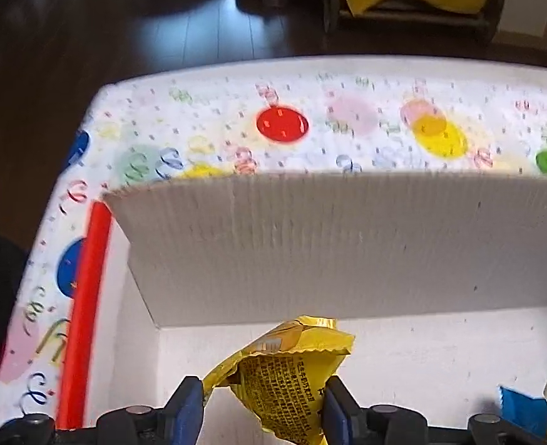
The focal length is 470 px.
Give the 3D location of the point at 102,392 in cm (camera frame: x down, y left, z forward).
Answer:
(5.6, 5.7, 14.2)

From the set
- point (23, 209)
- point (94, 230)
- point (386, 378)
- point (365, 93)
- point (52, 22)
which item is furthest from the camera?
point (52, 22)

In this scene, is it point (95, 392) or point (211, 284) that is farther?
point (211, 284)

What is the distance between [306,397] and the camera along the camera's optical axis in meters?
0.136

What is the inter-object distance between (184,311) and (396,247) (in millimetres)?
113

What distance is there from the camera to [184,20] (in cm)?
205.4

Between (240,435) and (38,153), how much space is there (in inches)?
59.33

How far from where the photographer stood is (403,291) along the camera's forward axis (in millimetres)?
240

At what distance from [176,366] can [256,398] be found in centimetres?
10.6

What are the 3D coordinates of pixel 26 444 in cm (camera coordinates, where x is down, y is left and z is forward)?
(4.2, 4.9, 7.5)

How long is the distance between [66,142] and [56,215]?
1.332m

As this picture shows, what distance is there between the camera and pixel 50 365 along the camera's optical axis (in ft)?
0.776

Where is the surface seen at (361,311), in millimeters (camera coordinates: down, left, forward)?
(48, -48, 251)

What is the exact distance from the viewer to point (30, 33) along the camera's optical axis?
2.104 metres

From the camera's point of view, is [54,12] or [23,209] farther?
[54,12]

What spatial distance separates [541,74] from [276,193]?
16.67 inches

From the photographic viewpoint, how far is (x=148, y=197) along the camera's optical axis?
181mm

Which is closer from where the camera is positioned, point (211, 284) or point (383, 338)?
point (211, 284)

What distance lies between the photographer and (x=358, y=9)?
1769 millimetres

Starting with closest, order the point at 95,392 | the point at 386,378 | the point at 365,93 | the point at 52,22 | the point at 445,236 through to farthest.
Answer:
the point at 95,392
the point at 445,236
the point at 386,378
the point at 365,93
the point at 52,22

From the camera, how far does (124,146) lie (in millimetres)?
355

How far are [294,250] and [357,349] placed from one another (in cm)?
7.6

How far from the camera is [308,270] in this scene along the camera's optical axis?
0.729 feet
